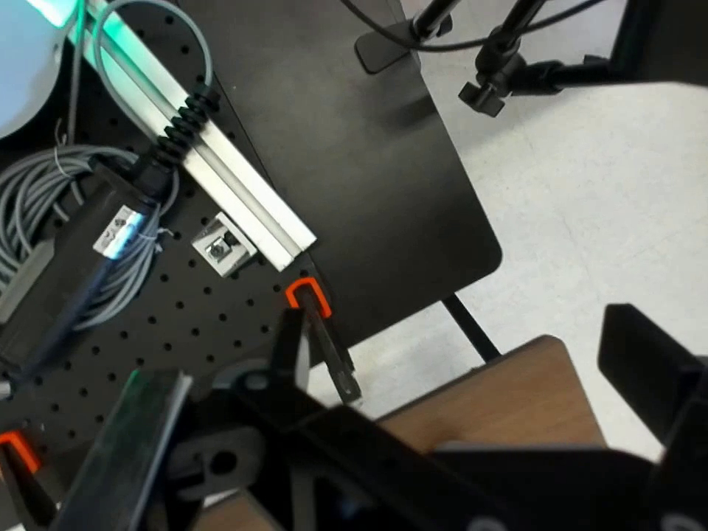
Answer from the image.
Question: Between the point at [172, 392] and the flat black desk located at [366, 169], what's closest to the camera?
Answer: point at [172, 392]

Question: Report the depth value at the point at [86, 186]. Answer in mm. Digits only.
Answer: 425

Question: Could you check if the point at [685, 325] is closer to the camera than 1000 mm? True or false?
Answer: false

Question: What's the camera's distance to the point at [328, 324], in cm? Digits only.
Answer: 44.5

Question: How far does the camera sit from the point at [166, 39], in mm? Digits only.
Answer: 421

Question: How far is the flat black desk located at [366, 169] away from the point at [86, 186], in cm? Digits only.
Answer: 22.0

